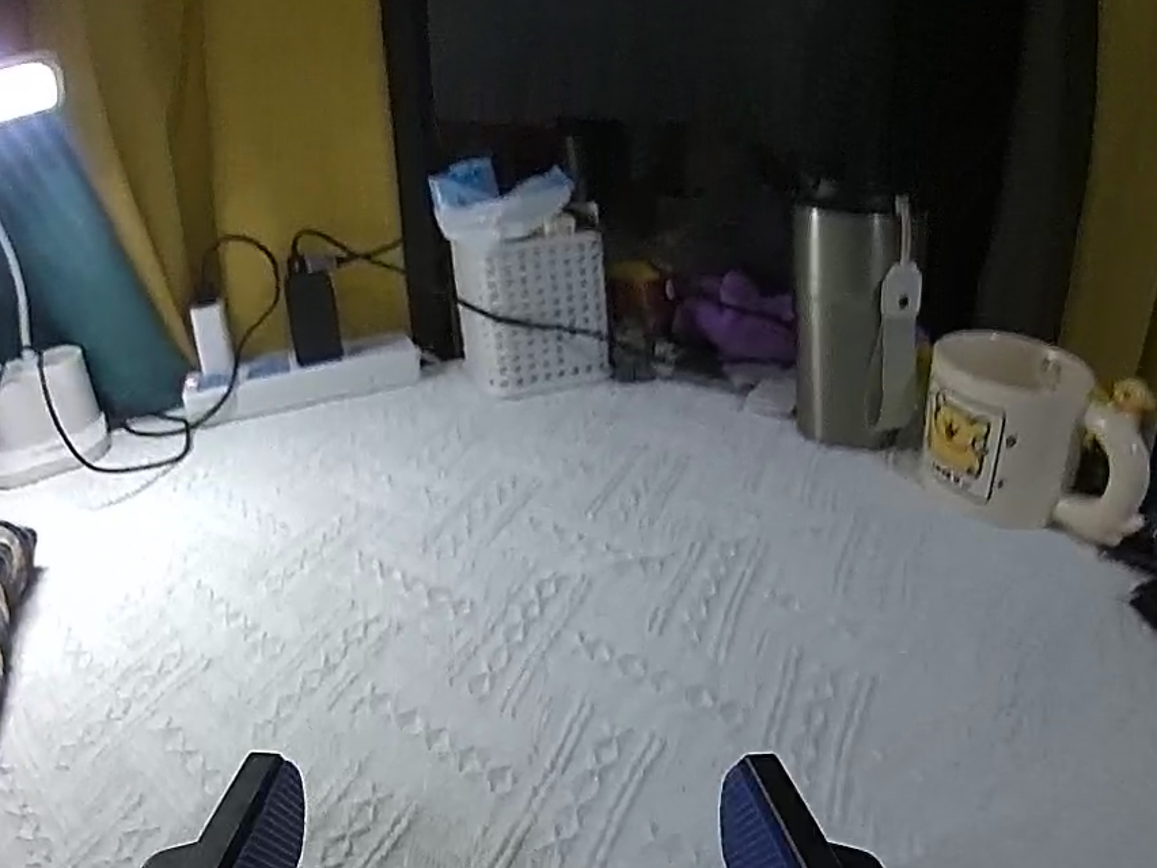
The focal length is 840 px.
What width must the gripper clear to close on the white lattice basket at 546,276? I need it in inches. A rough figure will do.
approx. 4 inches

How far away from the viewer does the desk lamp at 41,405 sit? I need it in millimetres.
approx. 571 millimetres

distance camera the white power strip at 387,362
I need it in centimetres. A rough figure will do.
approx. 64 centimetres

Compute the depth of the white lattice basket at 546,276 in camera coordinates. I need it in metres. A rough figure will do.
approx. 0.56 metres

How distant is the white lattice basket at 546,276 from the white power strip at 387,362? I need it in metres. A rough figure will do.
approx. 0.15 metres

